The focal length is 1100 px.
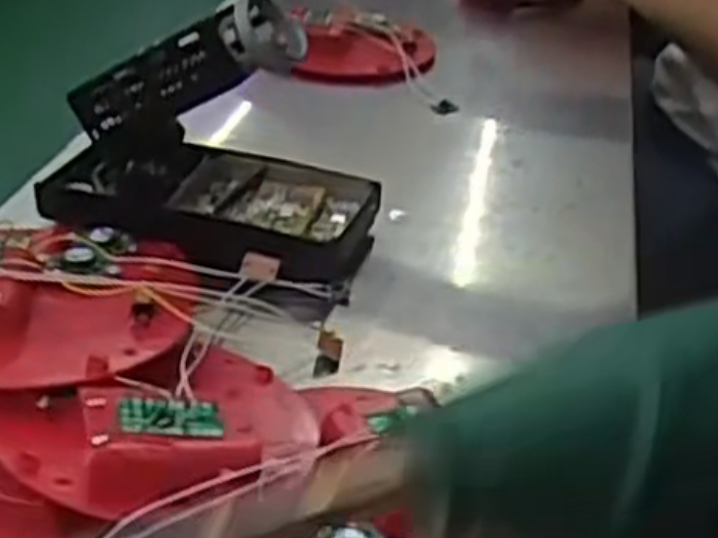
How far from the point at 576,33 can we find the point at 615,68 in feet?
0.15

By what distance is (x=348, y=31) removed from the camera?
827 mm

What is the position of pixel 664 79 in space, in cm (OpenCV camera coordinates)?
(27.8, -17.3, 100.0)

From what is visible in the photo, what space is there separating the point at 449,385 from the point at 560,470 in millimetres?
261

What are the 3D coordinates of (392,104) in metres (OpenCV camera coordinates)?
(0.025, -0.124, 0.829)

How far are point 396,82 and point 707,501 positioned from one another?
1.976ft

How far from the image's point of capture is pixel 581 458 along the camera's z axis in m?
0.22

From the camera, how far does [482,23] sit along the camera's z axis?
892 mm

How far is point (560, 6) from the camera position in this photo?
950 millimetres

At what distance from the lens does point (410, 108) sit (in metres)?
0.84

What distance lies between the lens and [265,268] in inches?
20.94

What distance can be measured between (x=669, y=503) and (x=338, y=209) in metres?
0.37

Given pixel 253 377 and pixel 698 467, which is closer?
pixel 698 467

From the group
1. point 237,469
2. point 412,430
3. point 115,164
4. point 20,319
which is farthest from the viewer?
point 115,164

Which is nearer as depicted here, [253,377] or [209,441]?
[209,441]

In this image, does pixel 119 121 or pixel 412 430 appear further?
pixel 119 121

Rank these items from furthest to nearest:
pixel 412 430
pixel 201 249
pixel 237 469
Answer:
pixel 201 249 → pixel 237 469 → pixel 412 430

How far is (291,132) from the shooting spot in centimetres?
88.9

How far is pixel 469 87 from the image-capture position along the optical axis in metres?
0.85

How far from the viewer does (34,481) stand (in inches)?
14.55

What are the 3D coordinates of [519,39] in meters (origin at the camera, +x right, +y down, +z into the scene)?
(0.131, -0.188, 0.895)

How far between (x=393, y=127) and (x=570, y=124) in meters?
0.15

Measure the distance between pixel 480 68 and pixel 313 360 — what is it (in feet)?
1.42
